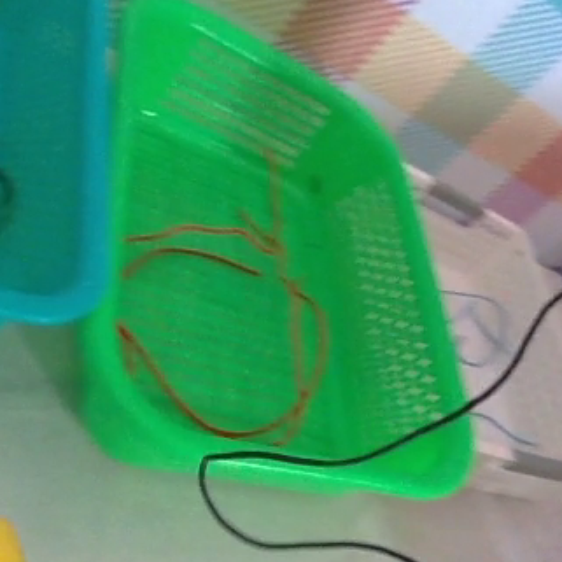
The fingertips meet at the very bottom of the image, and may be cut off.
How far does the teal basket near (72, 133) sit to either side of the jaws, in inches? left 6.2 in
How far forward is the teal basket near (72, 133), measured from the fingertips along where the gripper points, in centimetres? around 30.7 cm
